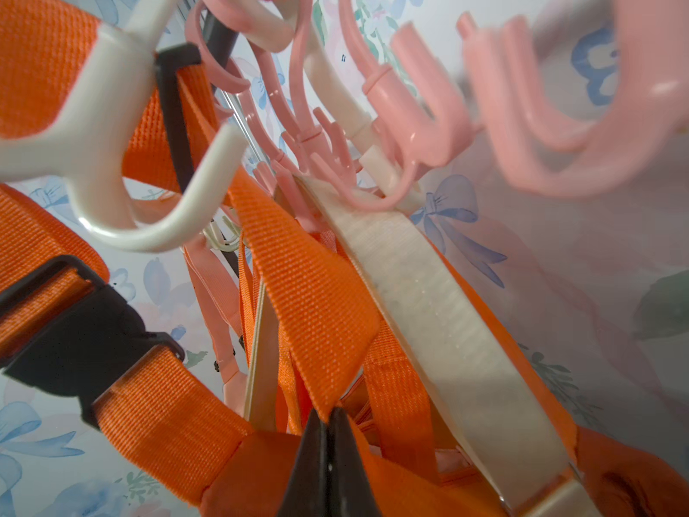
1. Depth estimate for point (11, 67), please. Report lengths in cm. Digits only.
7.6
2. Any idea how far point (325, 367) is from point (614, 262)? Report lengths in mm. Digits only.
313
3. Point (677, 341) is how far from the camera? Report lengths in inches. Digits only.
10.6
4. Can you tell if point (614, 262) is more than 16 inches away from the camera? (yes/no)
no
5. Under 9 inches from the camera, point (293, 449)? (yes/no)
yes
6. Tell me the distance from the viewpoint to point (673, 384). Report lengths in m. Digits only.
0.289
